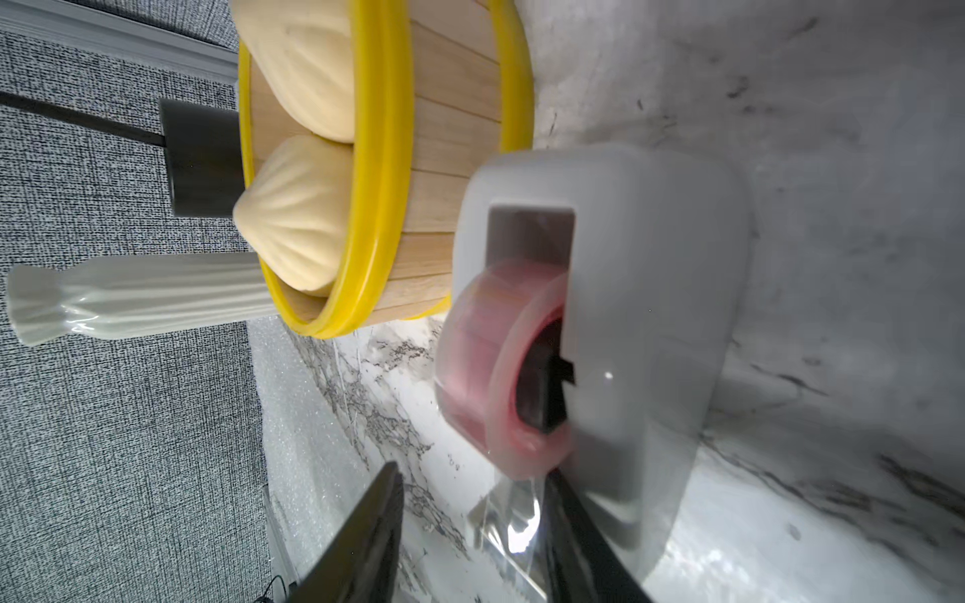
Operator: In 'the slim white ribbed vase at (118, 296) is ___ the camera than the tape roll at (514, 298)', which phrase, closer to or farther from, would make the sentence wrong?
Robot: closer to
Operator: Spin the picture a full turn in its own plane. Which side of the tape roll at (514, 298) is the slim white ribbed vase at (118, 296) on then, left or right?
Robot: left
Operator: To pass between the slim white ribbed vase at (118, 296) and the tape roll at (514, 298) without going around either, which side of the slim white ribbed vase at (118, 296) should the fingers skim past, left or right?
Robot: right
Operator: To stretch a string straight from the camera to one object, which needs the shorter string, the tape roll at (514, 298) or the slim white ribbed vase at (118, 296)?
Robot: the tape roll
